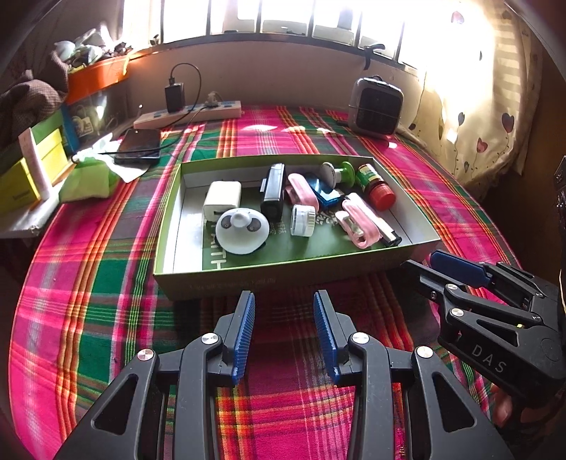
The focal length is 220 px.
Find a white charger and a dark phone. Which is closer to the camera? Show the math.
White charger: at (222, 198), depth ~ 19.4 cm
Dark phone: at (138, 145), depth ~ 27.3 cm
Comparison: 19.4 < 27.3
Answer: white charger
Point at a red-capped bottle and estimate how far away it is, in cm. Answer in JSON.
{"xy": [377, 188], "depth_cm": 22.4}
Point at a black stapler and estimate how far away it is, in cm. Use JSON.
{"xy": [273, 189], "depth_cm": 19.9}
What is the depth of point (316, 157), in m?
0.24
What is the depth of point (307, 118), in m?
0.46
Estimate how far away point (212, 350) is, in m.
0.07
